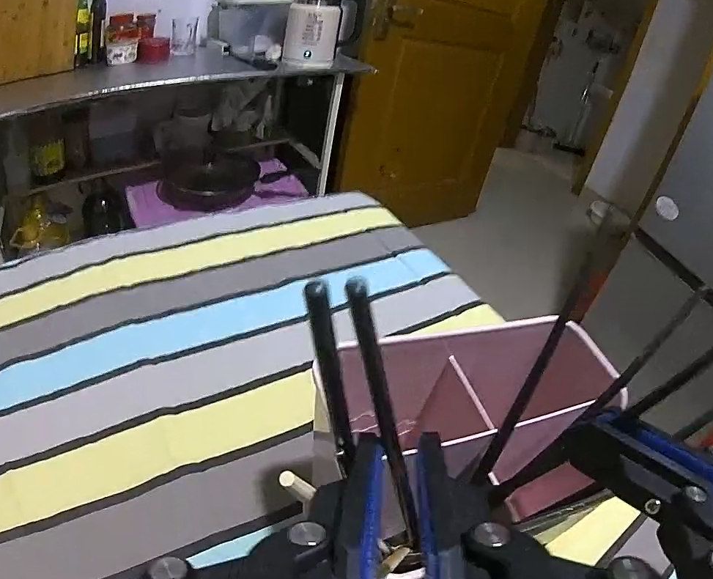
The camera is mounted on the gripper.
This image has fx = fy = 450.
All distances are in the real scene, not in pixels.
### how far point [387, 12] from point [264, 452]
Approximately 1.34 m.

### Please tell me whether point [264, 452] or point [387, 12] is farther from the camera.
Point [387, 12], it's more distant.

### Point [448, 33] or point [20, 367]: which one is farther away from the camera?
Point [448, 33] is the farther one.

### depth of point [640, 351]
I'd say 0.99 m.

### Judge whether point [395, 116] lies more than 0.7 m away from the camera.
Yes

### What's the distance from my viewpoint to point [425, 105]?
About 1.55 m from the camera.

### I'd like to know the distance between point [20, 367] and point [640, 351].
My estimate is 1.23 m.

